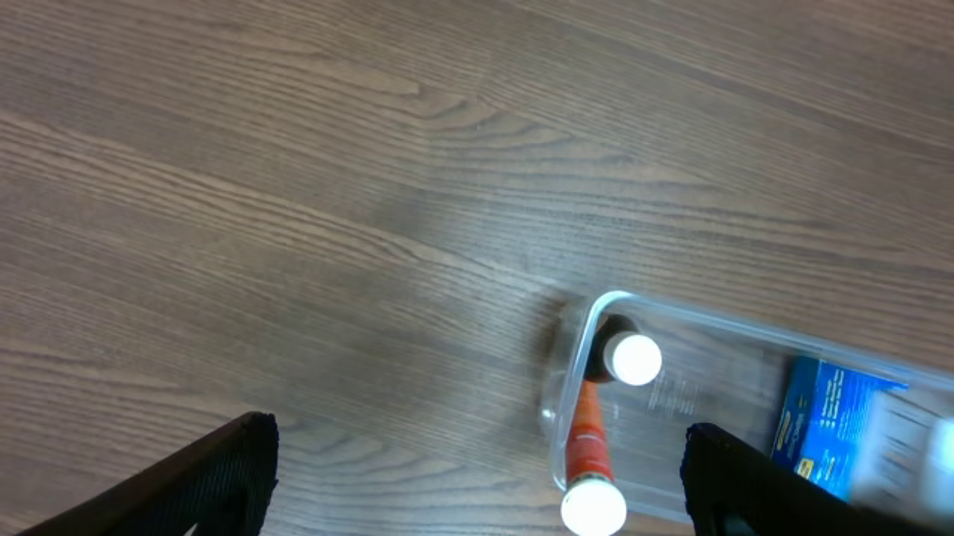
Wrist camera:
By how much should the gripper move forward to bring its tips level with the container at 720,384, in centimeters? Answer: Around 25.2 cm.
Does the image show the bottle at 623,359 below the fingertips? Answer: No.
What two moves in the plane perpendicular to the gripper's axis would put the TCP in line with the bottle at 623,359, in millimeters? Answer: Right: 85 mm and down: 99 mm.
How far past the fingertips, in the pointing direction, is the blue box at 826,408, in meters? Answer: Around 0.218 m.
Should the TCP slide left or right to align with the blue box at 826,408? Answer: Right.
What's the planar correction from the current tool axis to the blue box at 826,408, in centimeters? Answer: Right: 27.1 cm and down: 19.0 cm.
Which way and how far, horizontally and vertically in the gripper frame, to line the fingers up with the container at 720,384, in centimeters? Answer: Right: 20.4 cm and down: 19.5 cm.
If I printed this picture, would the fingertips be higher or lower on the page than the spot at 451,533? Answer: Higher.
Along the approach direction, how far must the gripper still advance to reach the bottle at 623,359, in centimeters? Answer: Around 16.0 cm.
